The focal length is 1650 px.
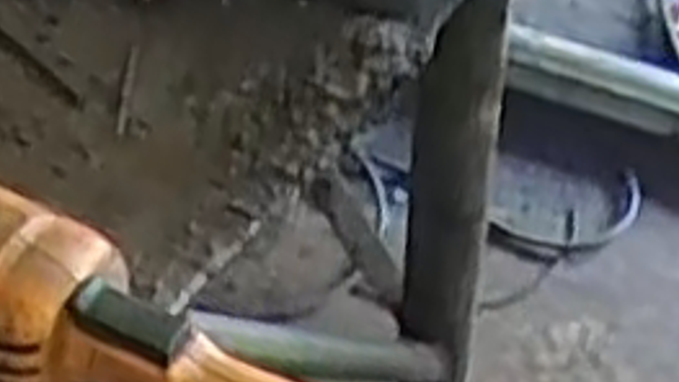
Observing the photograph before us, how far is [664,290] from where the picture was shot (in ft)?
5.518

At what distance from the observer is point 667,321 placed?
165.6 cm

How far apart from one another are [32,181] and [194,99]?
69 millimetres

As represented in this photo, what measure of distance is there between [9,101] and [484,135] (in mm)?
356

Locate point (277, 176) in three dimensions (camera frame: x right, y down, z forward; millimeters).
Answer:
(-23, -5, 604)

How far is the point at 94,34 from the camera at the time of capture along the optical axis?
65.3cm

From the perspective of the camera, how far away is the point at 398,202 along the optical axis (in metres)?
0.998

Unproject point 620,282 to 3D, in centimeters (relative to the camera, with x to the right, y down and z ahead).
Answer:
(28.0, 9.2, 169.2)

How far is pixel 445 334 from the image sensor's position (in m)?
1.054

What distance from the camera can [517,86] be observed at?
1.796 meters

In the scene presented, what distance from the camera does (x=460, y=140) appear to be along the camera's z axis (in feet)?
3.044

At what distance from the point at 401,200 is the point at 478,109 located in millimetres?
105

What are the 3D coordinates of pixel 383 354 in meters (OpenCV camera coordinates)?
(0.026, 0.097, 0.990)

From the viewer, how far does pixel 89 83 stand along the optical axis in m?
0.637

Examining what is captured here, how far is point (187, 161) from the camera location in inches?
23.82
